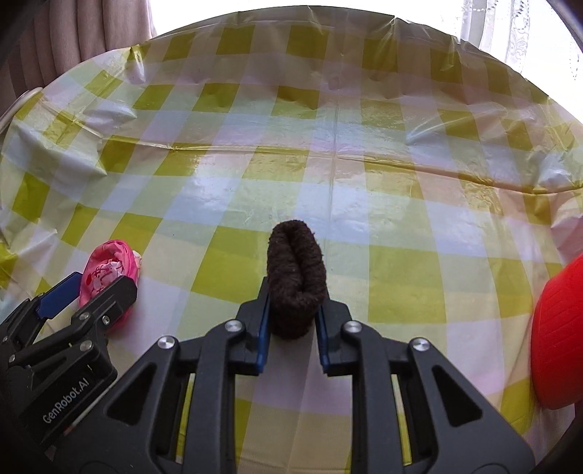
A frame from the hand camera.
- Estimate depth: the surface at <464, 263>. [millimeters] No need to be exact. Just the number.
= 136
- What's the depth of the surface at <476, 310> in this frame, in millimeters? No need to be exact. Just the number.
= 112
- which one closer to camera, the surface at <182, 95> or the surface at <461, 274>?
= surface at <461, 274>
- Determine whether the surface at <471, 292> is positioned at a distance of less than 63 millimeters from the camera.
= Nope
